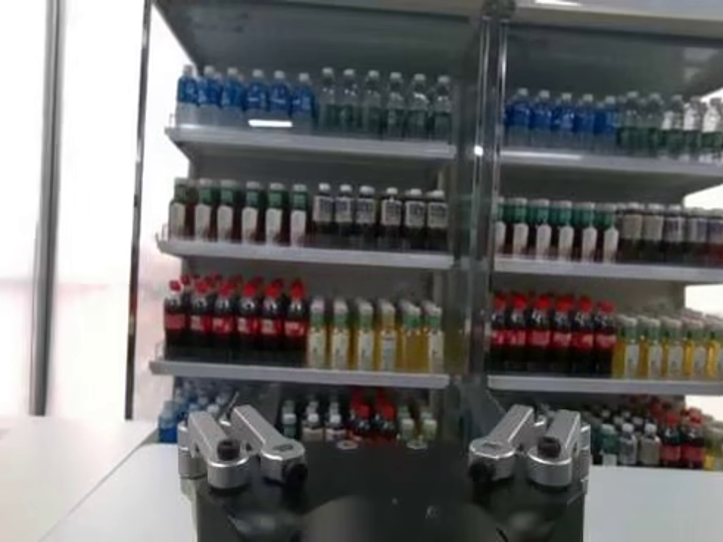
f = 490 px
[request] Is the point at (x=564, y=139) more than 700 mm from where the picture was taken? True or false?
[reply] True.
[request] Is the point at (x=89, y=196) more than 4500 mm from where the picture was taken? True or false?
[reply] False.
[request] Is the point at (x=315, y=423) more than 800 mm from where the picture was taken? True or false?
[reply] True.
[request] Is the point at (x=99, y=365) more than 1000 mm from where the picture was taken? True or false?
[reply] True.
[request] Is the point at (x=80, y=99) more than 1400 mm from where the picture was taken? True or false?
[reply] True.
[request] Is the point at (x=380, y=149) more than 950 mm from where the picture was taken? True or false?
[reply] True.
